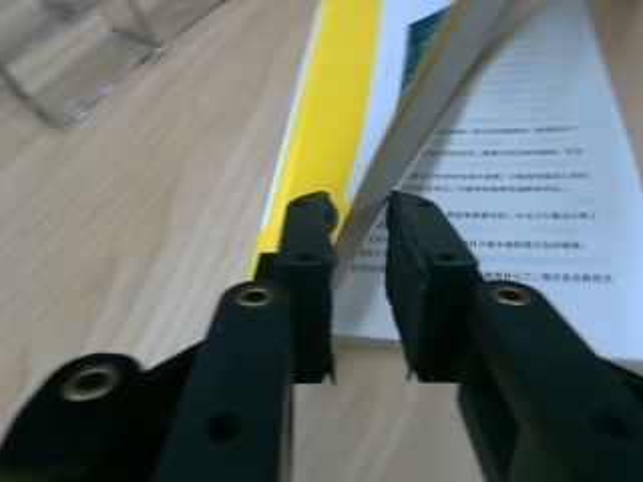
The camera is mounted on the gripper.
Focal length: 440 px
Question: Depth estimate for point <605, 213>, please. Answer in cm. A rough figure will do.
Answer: 17 cm

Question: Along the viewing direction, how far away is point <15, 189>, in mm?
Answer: 231 mm

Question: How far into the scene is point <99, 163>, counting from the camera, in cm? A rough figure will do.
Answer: 23 cm

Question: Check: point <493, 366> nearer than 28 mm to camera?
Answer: No

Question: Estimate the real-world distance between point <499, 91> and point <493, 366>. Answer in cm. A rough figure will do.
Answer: 19 cm

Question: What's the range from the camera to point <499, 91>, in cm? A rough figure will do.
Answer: 21 cm

